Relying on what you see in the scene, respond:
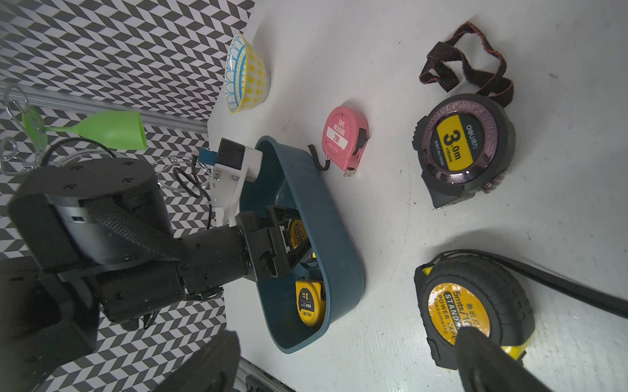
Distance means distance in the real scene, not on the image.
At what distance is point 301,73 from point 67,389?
79.1 cm

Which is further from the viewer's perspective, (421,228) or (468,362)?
(421,228)

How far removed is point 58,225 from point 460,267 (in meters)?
0.264

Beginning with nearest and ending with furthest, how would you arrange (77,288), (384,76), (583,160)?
1. (583,160)
2. (77,288)
3. (384,76)

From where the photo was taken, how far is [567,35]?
12.5cm

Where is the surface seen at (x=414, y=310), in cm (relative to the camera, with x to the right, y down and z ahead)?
(9.2, 9.8, 19.8)

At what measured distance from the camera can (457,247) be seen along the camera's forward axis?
0.170 metres

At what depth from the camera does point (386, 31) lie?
224mm

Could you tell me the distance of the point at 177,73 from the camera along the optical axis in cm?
61.1

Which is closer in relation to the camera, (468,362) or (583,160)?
(468,362)

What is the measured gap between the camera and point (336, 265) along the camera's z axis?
214 mm

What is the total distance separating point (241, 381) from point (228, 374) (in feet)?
1.762

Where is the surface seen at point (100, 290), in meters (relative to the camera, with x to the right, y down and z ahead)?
(-0.160, 0.067, 0.179)

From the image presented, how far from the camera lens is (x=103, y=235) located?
0.164 metres

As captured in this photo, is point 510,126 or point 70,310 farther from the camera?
point 70,310

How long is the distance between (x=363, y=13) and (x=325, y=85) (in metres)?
0.079

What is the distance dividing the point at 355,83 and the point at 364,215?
138mm

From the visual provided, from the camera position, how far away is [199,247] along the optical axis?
0.216 metres

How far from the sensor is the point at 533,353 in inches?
5.23

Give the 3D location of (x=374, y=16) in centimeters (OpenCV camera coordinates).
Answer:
(6.3, -17.1, 23.5)

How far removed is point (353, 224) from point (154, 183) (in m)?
0.188

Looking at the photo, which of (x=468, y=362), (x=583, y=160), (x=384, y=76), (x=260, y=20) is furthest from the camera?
(x=260, y=20)

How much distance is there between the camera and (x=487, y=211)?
15.4 centimetres
